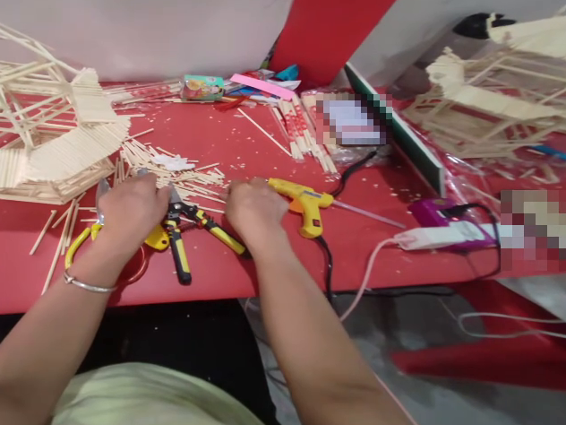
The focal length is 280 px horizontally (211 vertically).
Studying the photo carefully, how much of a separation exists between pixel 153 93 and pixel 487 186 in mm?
673

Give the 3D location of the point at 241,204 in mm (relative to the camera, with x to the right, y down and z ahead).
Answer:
(-53, -12, 387)

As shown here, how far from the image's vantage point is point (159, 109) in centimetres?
53.0

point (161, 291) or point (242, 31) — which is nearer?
point (161, 291)

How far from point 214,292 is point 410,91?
0.772 meters

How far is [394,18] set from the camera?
0.656m

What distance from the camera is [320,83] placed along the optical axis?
68.6cm

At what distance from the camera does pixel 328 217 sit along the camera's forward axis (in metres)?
0.527

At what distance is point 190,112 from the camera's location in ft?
1.839

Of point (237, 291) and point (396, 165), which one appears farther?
point (396, 165)

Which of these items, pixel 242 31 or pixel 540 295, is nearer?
pixel 242 31

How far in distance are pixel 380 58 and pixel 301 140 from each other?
0.369 meters

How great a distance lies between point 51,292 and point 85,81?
0.365 metres

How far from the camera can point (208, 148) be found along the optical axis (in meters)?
0.515

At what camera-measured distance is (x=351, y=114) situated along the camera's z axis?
600 mm

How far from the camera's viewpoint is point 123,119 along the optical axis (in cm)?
28.5

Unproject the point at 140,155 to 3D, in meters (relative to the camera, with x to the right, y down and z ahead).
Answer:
(-0.237, -0.128, 0.442)

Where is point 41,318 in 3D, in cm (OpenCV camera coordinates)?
(-21.9, 14.1, 22.8)

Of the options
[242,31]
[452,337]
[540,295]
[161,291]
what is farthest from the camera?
[452,337]

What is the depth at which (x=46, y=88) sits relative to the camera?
0.881 ft

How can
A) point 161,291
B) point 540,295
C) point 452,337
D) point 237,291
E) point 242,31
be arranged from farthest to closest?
point 452,337 → point 540,295 → point 242,31 → point 237,291 → point 161,291

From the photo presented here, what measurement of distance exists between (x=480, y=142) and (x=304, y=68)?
36.9 centimetres

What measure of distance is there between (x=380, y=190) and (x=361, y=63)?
17.66 inches
